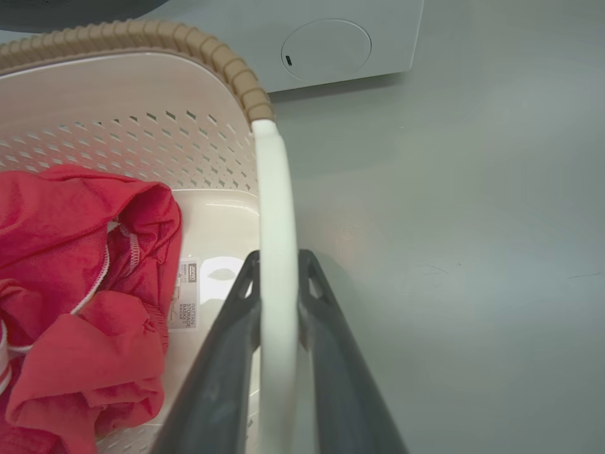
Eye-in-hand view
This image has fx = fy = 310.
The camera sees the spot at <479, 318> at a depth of 21 cm.
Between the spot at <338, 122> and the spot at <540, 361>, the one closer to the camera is the spot at <540, 361>.
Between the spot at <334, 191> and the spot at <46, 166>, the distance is 21 cm.
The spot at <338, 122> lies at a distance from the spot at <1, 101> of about 22 cm.
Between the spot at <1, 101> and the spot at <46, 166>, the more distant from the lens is the spot at <46, 166>.
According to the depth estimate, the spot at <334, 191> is 25 cm from the camera.
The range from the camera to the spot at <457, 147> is 24 cm.
